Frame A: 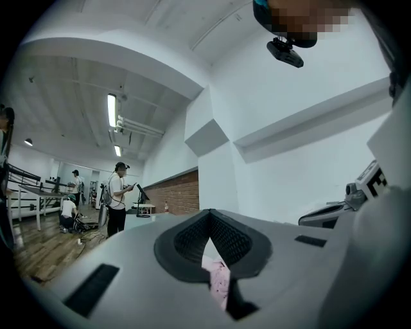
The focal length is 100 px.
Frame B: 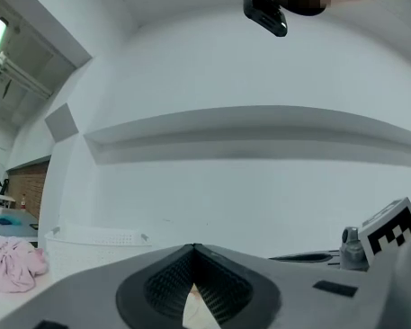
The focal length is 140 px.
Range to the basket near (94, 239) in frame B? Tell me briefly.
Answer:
Somewhere near 413 mm.
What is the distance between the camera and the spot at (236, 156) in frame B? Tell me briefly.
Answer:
600 mm.
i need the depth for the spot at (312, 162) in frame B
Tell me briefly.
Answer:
About 532 mm from the camera.
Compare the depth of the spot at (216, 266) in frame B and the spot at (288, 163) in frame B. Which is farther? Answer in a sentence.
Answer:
The spot at (288, 163) in frame B is farther.
